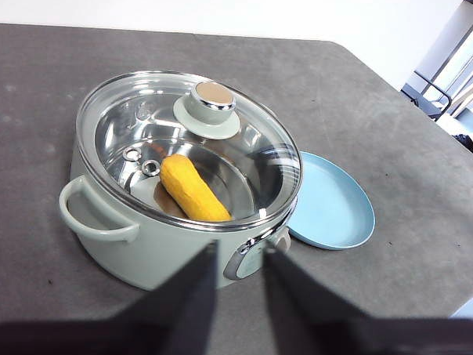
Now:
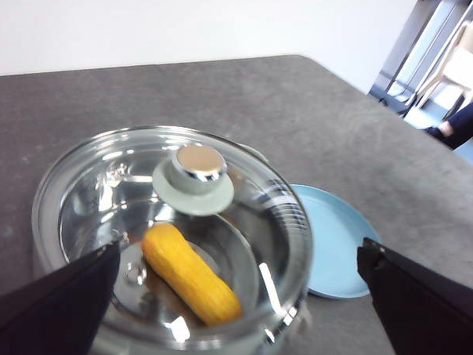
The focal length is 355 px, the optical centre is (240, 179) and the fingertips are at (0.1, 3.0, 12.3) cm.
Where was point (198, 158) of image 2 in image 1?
[213, 92]
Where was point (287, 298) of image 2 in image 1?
[269, 215]
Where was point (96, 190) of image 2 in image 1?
[129, 119]
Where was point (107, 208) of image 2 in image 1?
[136, 139]
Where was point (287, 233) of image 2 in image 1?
[282, 172]
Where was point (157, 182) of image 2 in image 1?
[178, 111]
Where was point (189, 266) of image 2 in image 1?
[196, 188]
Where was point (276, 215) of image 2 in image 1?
[274, 159]
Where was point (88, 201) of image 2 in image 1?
[120, 127]
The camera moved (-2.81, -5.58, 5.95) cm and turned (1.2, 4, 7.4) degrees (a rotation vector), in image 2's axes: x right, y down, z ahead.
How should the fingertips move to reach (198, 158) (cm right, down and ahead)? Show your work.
Same point in image 1: (213, 92)
Lens distortion: small
Without the rotation = (213, 92) rotated by (-1.2, -4, -7.4) degrees = (178, 105)
Shift in y = 105 - 158 = -53 px
Pixels from centre = 105 - 179 = -74 px
Depth = (focal length * move down - pixels from centre * move ahead) / shift = (355 * (-5.58) - (-74) * 5.95) / (-53) = (-1980.9 - (-440.3)) / (-53) = -1540.6 / (-53) = 29.1 cm
Right of the camera = (x - centre x) * depth / focal length = (198 - 240) * 29.1 / 355 = -3.4 cm
Down from the camera = (y - centre y) * depth / focal length = (158 - 179) * 29.1 / 355 = -1.7 cm
Offset = (right, down, depth) - fingertips = (-3.4, -1.7, 29.1) - (0.1, 3.0, 12.3) = (-3.5, -4.7, 16.8) cm
Between the fingers? no
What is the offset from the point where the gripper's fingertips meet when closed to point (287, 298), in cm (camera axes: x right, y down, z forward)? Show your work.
Same point in image 1: (269, 215)
Lens distortion: small
Without the rotation = (269, 215) rotated by (-1.2, -4, -7.4) degrees = (249, 220)
Shift in y = 220 - 298 = -78 px
Pixels from centre = 220 - 179 = 41 px
Depth = (focal length * move down - pixels from centre * move ahead) / shift = (355 * (-5.58) - 41 * 5.95) / (-78) = (-1980.9 - 243.95) / (-78) = -2224.85 / (-78) = 28.5 cm
Right of the camera = (x - centre x) * depth / focal length = (287 - 240) * 28.5 / 355 = 3.8 cm
Down from the camera = (y - centre y) * depth / focal length = (298 - 179) * 28.5 / 355 = 9.6 cm
Offset = (right, down, depth) - fingertips = (3.8, 9.6, 28.5) - (0.1, 3.0, 12.3) = (3.7, 6.6, 16.2) cm
Between the fingers? no
